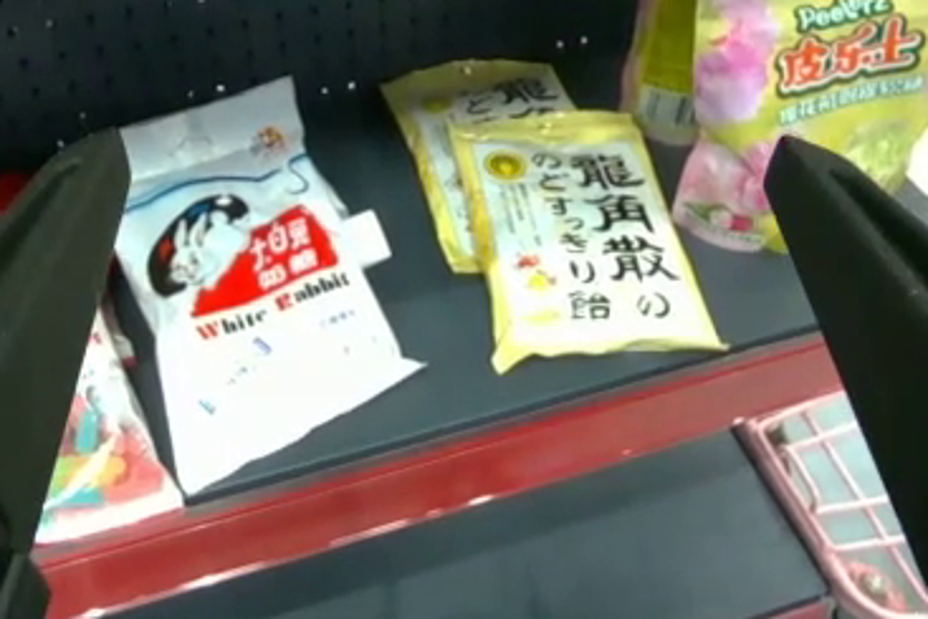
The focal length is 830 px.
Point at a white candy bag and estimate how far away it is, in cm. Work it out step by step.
Pixel: (276, 344)
Endpoints: (144, 317), (345, 227)
Apparent span = sqrt((345 - 144)^2 + (317 - 227)^2) = 220 px
Actual span: about 12.4 cm
Depth = focal length * actual span / apparent span = 830 * 12.4 / 220 = 46.8 cm
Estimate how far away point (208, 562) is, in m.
0.43
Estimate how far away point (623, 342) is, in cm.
47.2
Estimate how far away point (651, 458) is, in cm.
86.6
